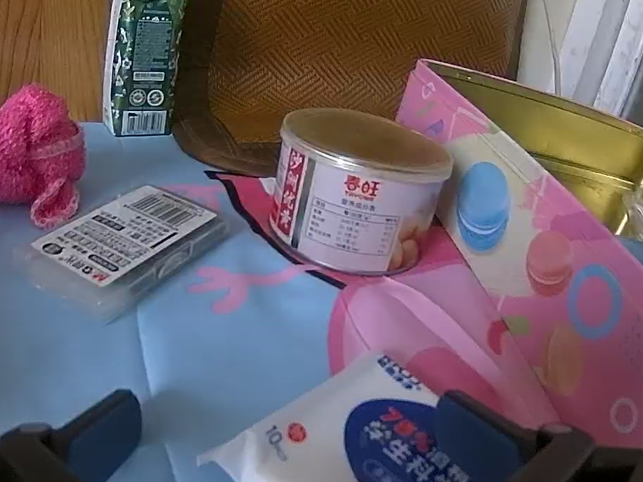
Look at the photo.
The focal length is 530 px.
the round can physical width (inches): 3.0
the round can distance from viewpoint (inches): 8.7
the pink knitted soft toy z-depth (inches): 8.4
